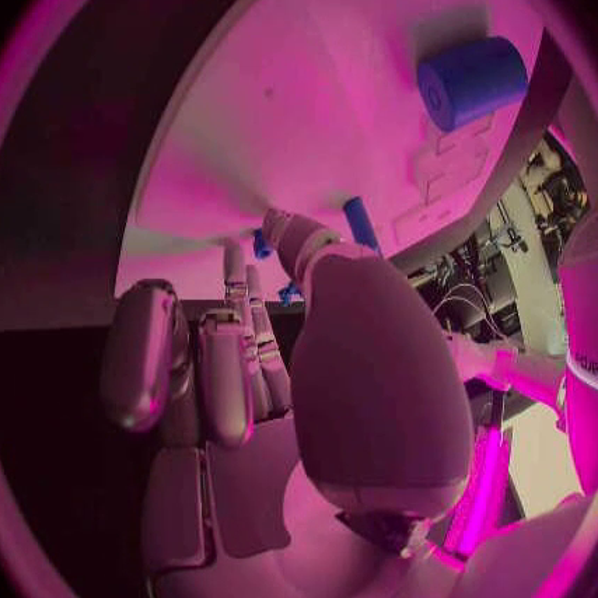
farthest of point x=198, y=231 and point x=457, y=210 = Point x=457, y=210.
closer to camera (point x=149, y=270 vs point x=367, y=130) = Point x=367, y=130.
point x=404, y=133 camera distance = 9.7cm.
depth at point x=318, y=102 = 7.3cm.
